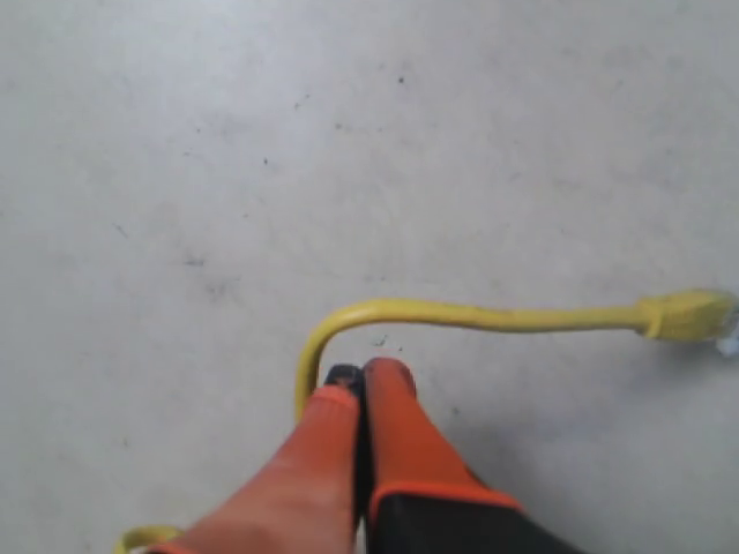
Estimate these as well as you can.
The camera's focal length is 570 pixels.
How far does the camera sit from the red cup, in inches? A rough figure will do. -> No red cup in this image.
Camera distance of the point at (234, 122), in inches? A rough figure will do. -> Around 7 inches.
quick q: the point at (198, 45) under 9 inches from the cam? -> Yes.
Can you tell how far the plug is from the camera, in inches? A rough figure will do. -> Around 6 inches.
